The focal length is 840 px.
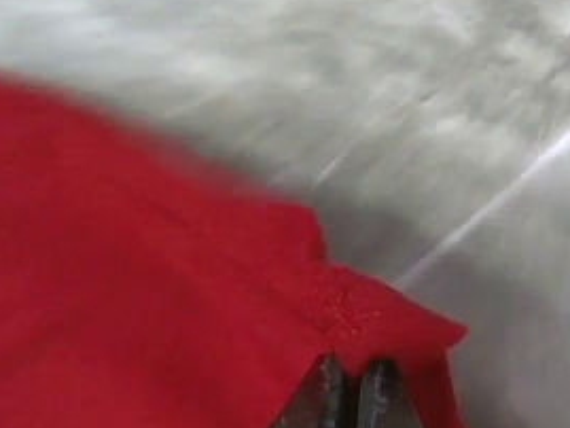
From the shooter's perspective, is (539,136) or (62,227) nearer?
(539,136)

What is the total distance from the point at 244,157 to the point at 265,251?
26 millimetres

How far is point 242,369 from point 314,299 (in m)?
0.040

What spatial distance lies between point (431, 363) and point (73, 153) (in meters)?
0.100

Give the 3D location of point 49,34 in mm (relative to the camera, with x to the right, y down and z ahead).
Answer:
(-54, -41, 204)

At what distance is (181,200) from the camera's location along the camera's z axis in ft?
0.646

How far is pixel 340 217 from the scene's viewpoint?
0.199m

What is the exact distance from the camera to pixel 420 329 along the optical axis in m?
0.155

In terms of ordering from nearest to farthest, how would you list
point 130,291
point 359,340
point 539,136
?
point 359,340 < point 539,136 < point 130,291

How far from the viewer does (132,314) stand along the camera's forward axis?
0.209m

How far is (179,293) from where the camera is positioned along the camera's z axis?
0.206m

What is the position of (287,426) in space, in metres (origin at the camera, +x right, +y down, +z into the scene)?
(0.000, 0.027, 0.107)

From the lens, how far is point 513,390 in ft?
0.654

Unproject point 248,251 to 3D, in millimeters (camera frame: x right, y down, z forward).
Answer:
(-8, 9, 191)

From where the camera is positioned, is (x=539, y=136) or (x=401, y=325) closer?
(x=401, y=325)

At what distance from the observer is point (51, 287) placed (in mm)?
212

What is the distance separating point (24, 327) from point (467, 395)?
0.112 meters

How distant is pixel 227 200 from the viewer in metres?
0.196

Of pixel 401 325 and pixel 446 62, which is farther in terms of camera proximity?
pixel 446 62

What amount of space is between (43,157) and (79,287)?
3.2cm

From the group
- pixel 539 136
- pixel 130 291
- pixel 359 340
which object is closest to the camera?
pixel 359 340

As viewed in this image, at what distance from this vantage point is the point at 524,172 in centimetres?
18.8
